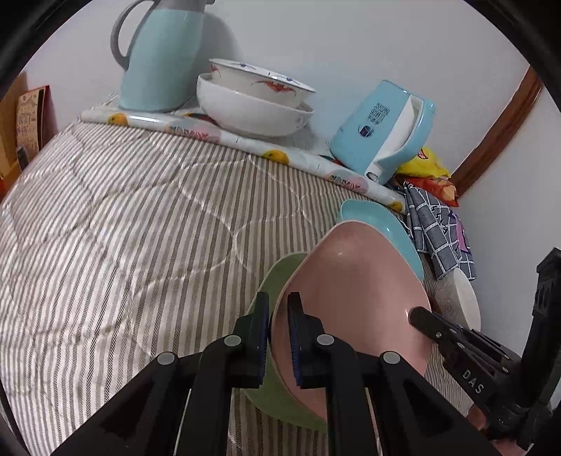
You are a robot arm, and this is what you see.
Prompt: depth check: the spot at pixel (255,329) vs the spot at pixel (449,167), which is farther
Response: The spot at pixel (449,167).

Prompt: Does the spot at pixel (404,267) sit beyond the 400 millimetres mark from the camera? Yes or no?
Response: No.

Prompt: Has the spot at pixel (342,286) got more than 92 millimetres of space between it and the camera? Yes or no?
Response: Yes.

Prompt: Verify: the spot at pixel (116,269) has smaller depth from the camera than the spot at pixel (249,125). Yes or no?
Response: Yes.

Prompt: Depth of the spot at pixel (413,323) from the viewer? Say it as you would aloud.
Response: One hundred fifty-eight millimetres.

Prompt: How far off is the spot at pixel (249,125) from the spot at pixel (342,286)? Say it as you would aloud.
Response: Two hundred thirty-one millimetres.

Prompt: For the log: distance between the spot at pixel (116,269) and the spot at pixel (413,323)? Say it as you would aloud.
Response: Two hundred sixty millimetres.

